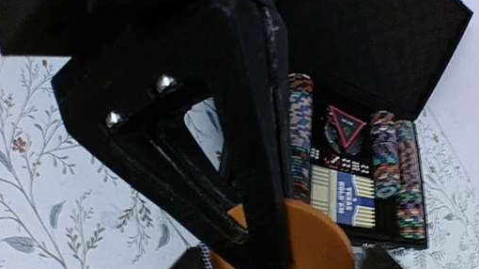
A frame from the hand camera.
lateral correction for the black case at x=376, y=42 ... right
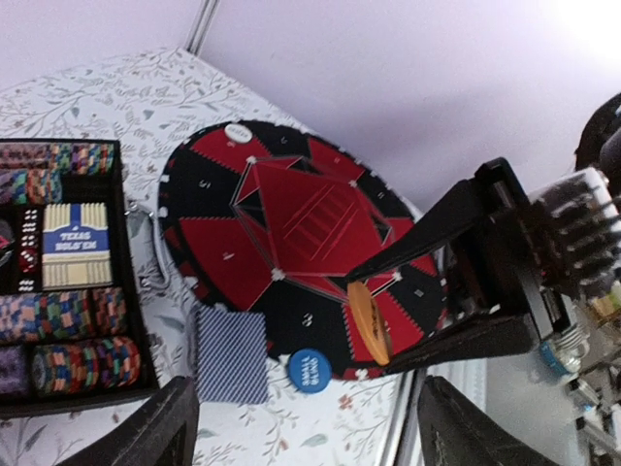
lateral correction for the black case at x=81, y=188 ... left
